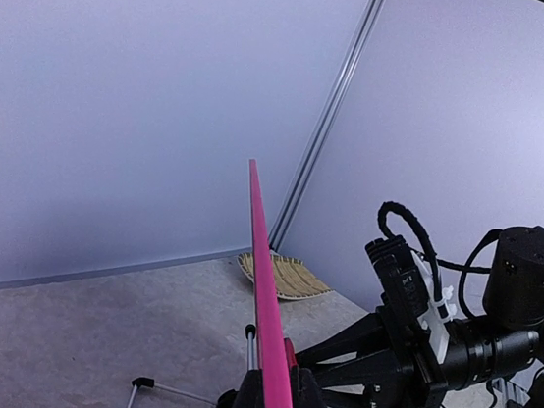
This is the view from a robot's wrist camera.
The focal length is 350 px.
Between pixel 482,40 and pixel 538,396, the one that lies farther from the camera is pixel 482,40.
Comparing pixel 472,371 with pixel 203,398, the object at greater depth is pixel 203,398.
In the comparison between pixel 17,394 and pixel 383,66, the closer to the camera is pixel 17,394.
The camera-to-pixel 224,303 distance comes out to 23 inches.
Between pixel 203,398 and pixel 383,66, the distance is 33 inches.
